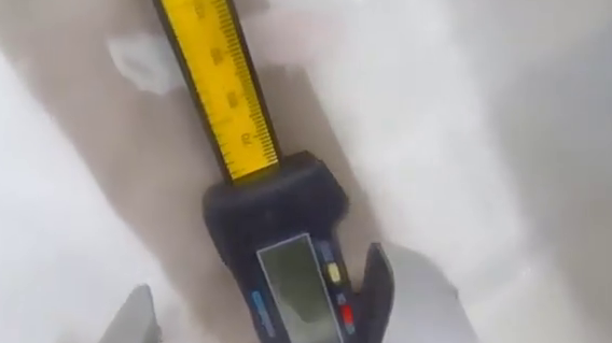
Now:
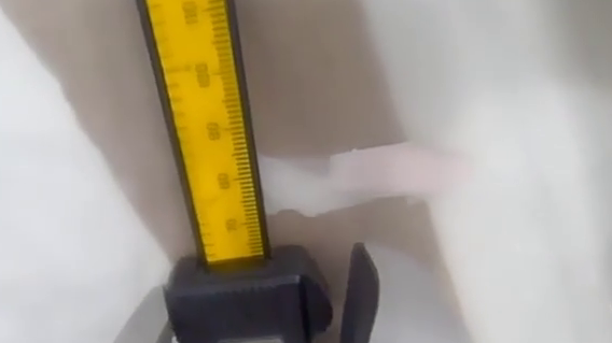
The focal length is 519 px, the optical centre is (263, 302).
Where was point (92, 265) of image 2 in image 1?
[7, 157]
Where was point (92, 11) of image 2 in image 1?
out of view
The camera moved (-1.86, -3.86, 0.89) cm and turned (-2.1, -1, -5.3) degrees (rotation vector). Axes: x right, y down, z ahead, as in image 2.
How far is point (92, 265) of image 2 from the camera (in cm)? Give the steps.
In image 1: (7, 157)
Lens distortion: small
With the camera's turn undone = (7, 157) rotated by (2.1, 1, 5.3) degrees = (31, 115)
Shift in y = 115 - 265 = -150 px
Pixels from centre = 115 - 302 = -187 px
Depth = (focal length · move down - pixels from centre · move ahead) / shift = (519 · (-3.86) - (-187) · 0.89) / (-150) = (-2003.34 - (-166.43)) / (-150) = -1836.91 / (-150) = 12.2 cm
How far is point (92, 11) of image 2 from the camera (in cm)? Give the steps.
In image 1: out of view, so can't triangulate
Estimated depth ≈ 8.9 cm
